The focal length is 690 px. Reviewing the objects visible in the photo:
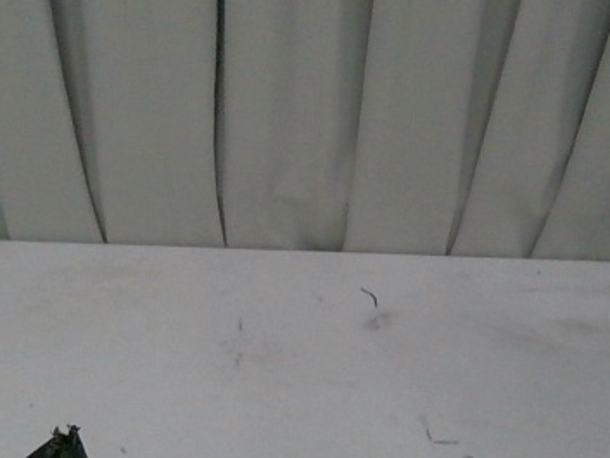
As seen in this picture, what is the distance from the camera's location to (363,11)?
0.587 metres

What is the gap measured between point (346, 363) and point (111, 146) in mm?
292

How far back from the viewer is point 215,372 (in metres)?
0.525

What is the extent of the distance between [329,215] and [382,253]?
0.072 metres

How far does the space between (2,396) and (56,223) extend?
0.753ft

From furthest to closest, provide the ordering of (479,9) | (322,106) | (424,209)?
(424,209)
(322,106)
(479,9)

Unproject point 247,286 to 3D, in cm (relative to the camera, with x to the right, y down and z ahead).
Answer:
(-5.3, 5.4, 64.0)

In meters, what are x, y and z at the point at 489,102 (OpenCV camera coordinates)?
(0.163, -0.110, 0.622)

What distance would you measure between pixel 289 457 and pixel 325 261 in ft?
0.890

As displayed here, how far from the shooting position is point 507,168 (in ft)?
2.131

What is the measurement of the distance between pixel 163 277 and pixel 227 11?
0.795ft

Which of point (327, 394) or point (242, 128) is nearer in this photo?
point (327, 394)

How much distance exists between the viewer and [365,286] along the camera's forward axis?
0.649 meters

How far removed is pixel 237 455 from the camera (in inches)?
17.50

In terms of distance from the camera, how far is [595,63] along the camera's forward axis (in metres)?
0.612

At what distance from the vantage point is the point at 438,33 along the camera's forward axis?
58.1cm

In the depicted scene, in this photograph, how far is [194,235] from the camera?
0.690 meters

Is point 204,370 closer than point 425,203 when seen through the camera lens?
Yes

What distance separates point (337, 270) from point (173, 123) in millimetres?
207

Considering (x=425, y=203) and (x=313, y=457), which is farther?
(x=425, y=203)

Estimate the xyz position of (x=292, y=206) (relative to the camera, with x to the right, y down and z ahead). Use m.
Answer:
(-0.012, -0.021, 0.673)

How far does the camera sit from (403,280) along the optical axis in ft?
2.173

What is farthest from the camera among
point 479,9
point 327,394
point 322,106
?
point 322,106
